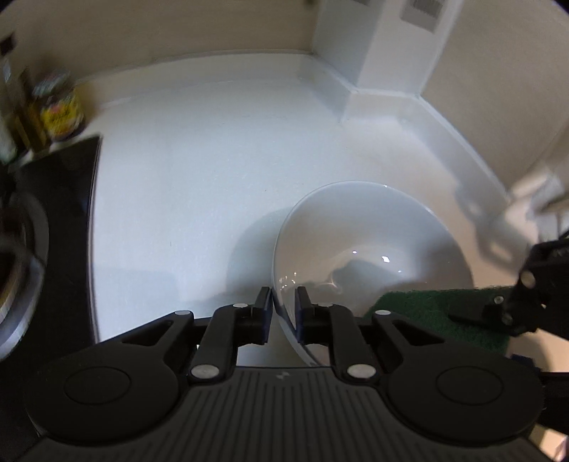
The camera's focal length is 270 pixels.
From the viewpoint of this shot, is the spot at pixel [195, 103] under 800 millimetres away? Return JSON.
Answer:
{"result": true}
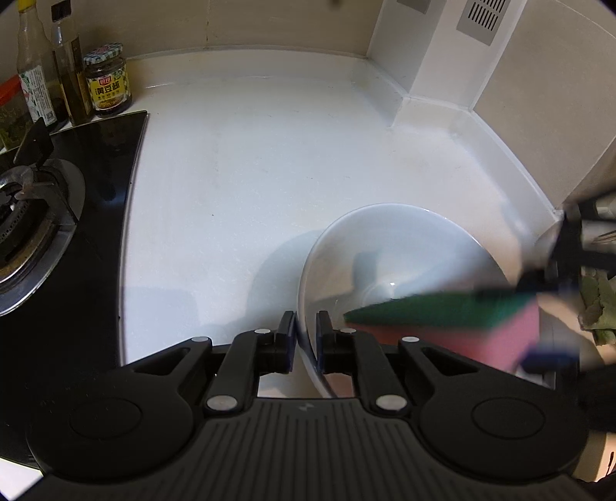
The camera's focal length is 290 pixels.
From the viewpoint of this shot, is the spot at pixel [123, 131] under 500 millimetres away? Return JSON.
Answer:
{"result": true}
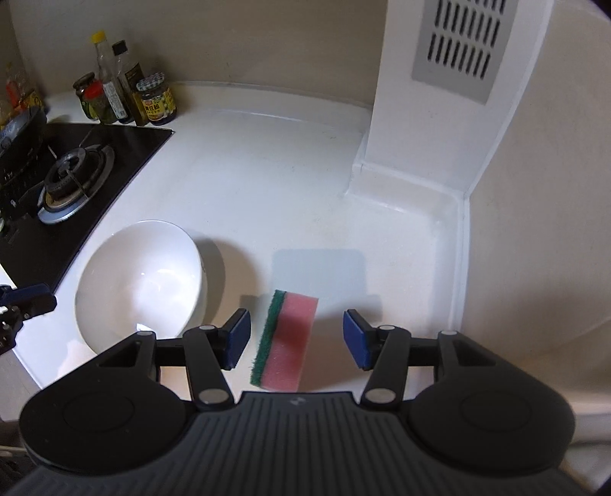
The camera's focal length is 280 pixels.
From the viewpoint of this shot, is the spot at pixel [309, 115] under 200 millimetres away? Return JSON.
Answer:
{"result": false}
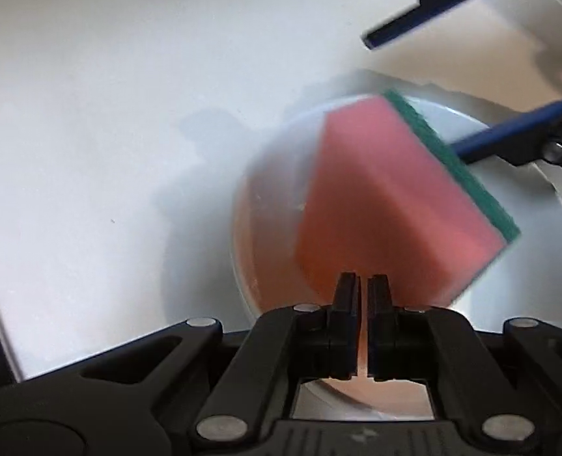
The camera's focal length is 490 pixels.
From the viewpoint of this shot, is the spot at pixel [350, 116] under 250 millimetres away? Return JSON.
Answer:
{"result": true}
